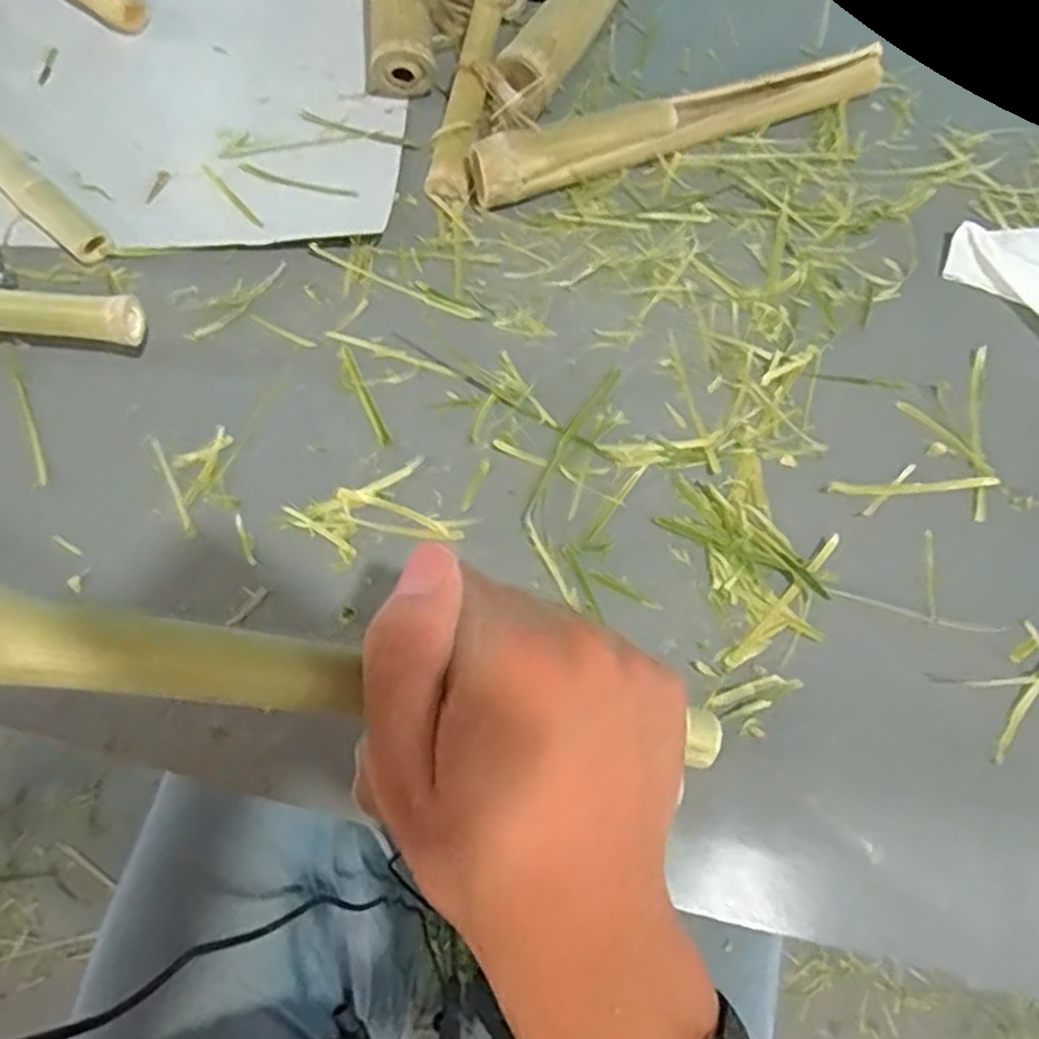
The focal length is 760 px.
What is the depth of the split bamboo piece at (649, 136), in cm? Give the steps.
Opposite edges: (471, 176), (882, 73)
Physical size: about 23.9 cm
Size in the image = sqrt((882 - 471)^2 + (176 - 73)^2) = 424 px
Distance = focal length * physical size / size in the image = 760 * 23.9 / 424 = 42.8 cm
